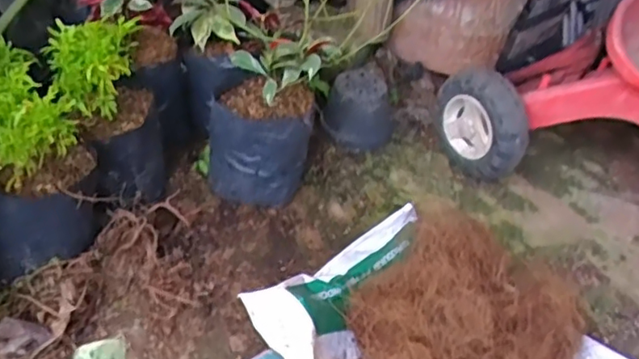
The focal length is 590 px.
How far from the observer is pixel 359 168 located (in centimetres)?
101.5

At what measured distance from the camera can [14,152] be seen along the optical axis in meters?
0.646

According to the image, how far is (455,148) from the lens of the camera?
1.007m

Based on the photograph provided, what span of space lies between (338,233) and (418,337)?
0.876ft

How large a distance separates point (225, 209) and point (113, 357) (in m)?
0.629

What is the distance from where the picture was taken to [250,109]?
873mm

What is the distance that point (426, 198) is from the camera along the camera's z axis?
960 mm

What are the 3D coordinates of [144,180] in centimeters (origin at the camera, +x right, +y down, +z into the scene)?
(-25.7, 0.2, 86.5)

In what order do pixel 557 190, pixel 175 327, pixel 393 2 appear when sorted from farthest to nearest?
pixel 393 2 → pixel 557 190 → pixel 175 327

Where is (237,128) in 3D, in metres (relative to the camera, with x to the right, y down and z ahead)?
(-0.115, -0.072, 0.829)

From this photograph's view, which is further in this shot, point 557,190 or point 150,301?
point 557,190

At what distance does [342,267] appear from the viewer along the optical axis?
813 mm

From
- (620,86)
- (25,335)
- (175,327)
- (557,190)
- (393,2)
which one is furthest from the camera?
(393,2)

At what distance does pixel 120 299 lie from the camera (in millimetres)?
752

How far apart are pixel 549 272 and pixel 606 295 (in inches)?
3.59

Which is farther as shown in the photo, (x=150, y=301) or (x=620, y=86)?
(x=620, y=86)

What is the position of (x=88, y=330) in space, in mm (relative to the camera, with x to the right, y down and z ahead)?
(-277, 181, 708)

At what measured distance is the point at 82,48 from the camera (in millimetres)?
747

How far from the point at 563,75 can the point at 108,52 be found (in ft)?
2.394

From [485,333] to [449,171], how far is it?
40.8 cm

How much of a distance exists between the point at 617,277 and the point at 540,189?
0.195m

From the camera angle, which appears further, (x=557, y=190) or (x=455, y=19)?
(x=455, y=19)

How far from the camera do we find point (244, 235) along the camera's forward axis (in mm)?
863
